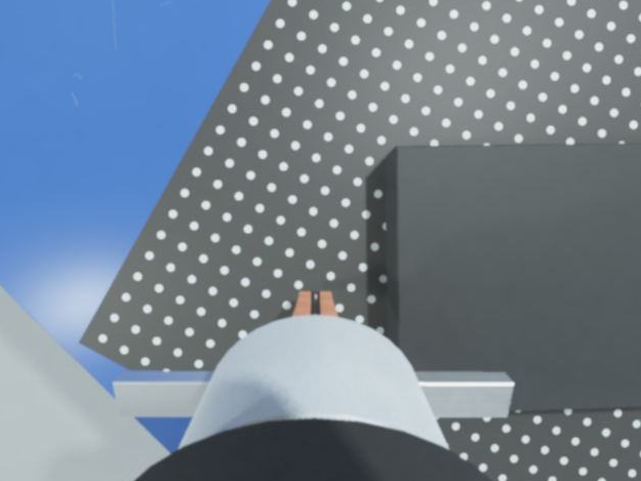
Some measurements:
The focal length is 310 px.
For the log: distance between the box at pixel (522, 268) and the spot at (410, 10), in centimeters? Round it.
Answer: 16 centimeters.
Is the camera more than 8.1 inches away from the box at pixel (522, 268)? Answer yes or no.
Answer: No.
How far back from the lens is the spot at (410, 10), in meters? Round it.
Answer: 0.18 meters.
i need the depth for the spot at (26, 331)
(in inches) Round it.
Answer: 31 inches.
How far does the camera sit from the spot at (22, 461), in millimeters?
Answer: 808 millimeters.
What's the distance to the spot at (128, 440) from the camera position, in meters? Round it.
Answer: 0.81 meters.
